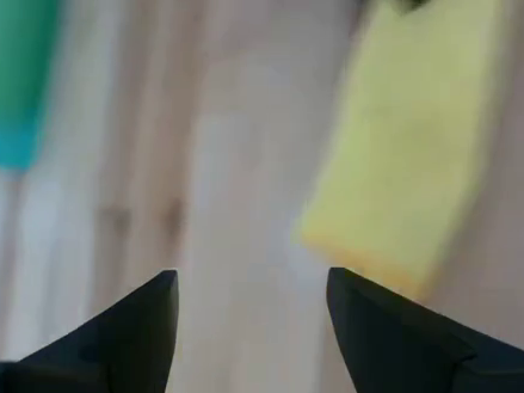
how far ahead of the gripper tips is the yellow towel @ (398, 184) along its axis
In cm, please.

Approximately 6.2 cm

Please say whether the yellow towel lies to the right of the robot's hand.

Yes

Tell me whether the hand should shift up or down, as the wrist camera sees it, to point at the yellow towel.

Up

